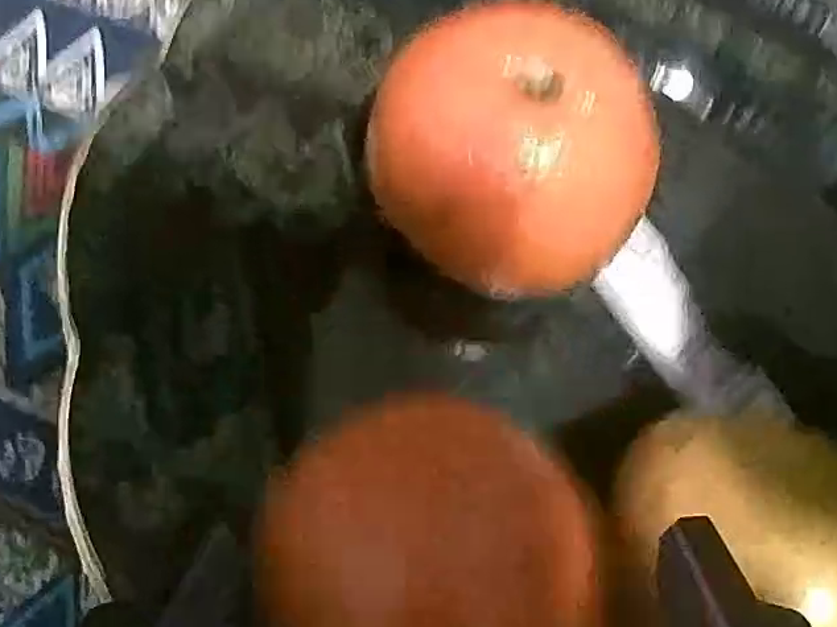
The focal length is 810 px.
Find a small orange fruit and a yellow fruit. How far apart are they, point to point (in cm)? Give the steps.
Small orange fruit: pixel (510, 131), depth: about 14.8 cm
Yellow fruit: pixel (811, 524), depth: about 13.3 cm
Offset in the image plane: about 9.0 cm
Depth offset = 14.8 - 13.3 = 1.5 cm
Straight-line distance = sqrt(offset in the image plane^2 + depth offset^2) = sqrt(9.0^2 + 1.5^2) = 9.1 cm
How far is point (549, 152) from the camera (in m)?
0.150
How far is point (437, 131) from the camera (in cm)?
14.8
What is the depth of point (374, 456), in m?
0.120
